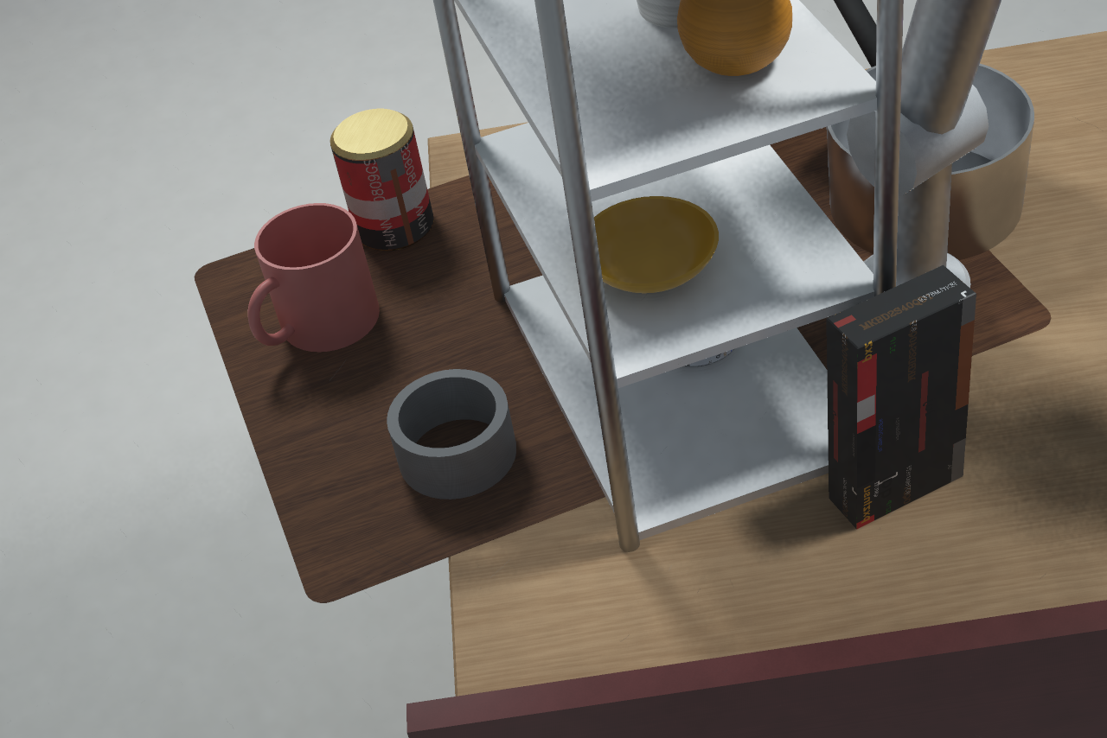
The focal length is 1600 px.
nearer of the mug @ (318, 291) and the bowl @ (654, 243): The bowl.
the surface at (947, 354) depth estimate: 108 cm.
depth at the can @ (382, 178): 139 cm.
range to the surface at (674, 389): 127 cm.
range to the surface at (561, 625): 112 cm.
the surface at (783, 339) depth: 129 cm.
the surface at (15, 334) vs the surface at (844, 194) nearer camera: The surface at (844, 194).
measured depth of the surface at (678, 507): 118 cm.
